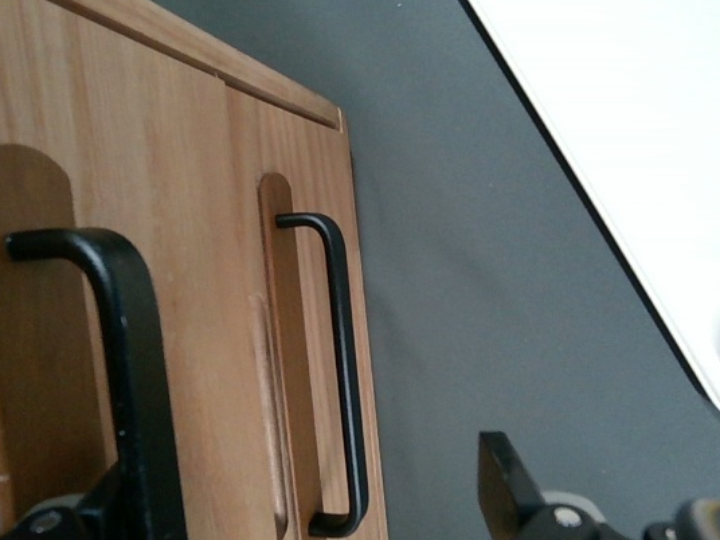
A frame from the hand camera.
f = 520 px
Operator: From this vantage point, how far off is point (42, 285)?
Robot: 5.0in
Operator: From this vantage point, how far off is point (192, 200)?
Robot: 7.8in
Operator: From this vantage point, how far off is point (668, 351)?
Robot: 12.9in
Operator: From this vantage point, how far off is point (114, 102)?
Robot: 6.4in
